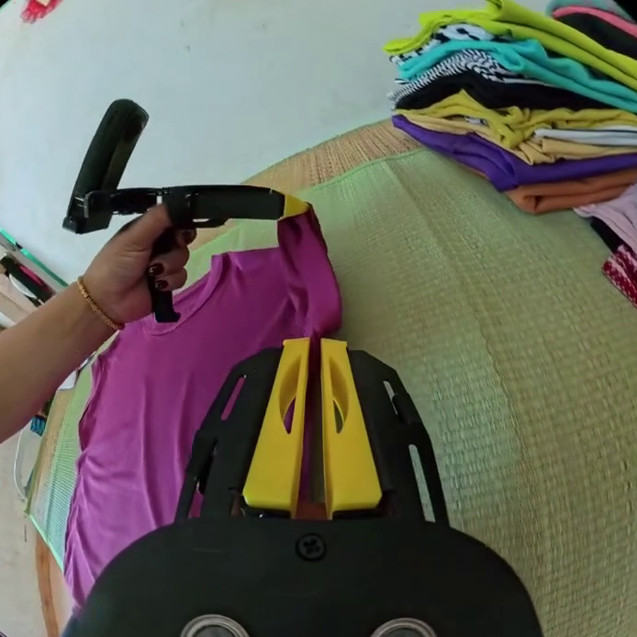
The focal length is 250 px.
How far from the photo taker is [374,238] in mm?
323

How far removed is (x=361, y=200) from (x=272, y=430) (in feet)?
1.292

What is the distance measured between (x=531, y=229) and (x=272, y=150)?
0.712m

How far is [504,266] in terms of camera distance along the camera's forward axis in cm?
21.5

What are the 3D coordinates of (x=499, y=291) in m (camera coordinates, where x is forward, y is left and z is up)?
(0.204, -0.168, 0.029)

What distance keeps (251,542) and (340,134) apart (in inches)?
33.38

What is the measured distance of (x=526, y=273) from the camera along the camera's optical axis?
0.200 metres

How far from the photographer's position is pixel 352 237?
1.129ft

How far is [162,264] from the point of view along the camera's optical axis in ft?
0.650

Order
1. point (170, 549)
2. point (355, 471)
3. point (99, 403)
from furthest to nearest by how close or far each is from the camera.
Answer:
point (99, 403) → point (355, 471) → point (170, 549)

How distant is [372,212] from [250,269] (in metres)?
0.211

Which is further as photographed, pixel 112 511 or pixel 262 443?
pixel 112 511

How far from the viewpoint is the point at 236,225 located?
55.6 cm

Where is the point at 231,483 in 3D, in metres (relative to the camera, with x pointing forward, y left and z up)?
(0.056, 0.023, -0.043)

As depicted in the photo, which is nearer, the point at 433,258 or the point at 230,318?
the point at 433,258

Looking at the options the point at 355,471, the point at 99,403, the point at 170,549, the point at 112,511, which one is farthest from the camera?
the point at 99,403

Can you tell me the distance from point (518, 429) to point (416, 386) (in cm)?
8.7

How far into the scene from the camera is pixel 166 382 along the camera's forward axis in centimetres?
35.8

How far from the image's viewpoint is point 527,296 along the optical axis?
188 mm

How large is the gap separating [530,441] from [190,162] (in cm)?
96.6

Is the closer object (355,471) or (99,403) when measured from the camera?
(355,471)

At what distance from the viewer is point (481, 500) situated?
0.406 ft

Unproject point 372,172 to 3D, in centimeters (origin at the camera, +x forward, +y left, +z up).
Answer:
(42.9, -9.8, 27.0)
